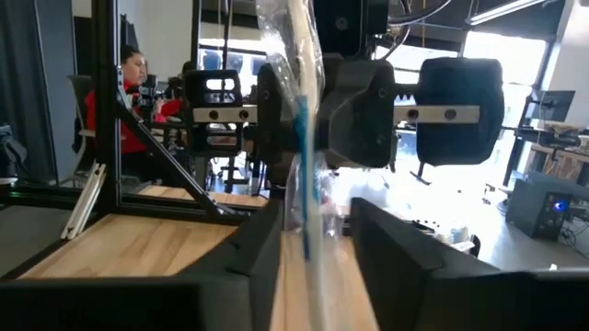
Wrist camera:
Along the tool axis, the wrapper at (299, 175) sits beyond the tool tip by 8 millimeters.
